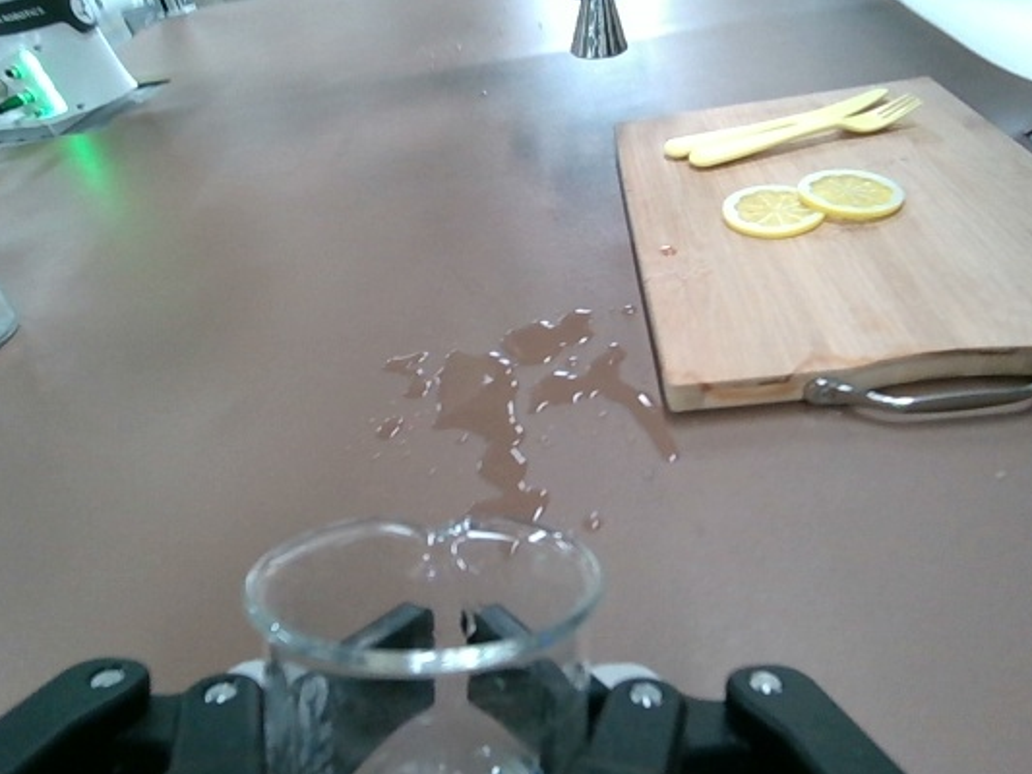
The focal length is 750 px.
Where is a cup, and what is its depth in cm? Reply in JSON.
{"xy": [428, 670], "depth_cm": 10.1}
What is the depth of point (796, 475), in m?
0.31
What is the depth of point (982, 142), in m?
0.47
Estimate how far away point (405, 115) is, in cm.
76.0
